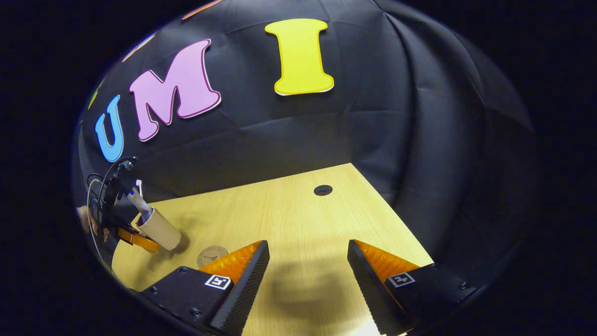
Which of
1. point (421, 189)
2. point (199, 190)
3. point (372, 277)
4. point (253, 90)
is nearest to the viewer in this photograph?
point (372, 277)

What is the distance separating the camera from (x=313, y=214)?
35.8 cm

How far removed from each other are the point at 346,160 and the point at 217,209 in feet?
1.59

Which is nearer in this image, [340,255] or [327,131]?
[340,255]

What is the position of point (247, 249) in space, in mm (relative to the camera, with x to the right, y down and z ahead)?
(-46, 82, 119)

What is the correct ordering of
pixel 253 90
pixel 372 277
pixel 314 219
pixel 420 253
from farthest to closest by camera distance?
pixel 253 90
pixel 314 219
pixel 420 253
pixel 372 277

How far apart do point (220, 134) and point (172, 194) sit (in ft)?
1.42

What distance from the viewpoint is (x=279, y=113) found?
0.44m

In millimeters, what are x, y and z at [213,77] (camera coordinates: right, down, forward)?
(-244, -298, 339)

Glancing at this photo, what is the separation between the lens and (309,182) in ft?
1.65

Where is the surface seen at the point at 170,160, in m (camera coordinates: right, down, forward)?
(-0.482, -0.039, 0.454)

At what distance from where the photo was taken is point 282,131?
18.54 inches

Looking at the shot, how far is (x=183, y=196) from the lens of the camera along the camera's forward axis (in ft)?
1.86

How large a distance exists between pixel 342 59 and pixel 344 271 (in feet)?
1.90

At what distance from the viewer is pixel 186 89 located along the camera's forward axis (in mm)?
332

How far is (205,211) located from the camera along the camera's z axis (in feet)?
1.44

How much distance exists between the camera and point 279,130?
468 millimetres

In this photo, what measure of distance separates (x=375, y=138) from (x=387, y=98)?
6.66 inches

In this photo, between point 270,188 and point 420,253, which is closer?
point 420,253

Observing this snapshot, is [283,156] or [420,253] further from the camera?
[283,156]

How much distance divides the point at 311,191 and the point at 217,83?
458 millimetres

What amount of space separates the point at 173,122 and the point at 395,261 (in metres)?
0.62

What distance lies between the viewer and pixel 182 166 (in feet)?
1.57
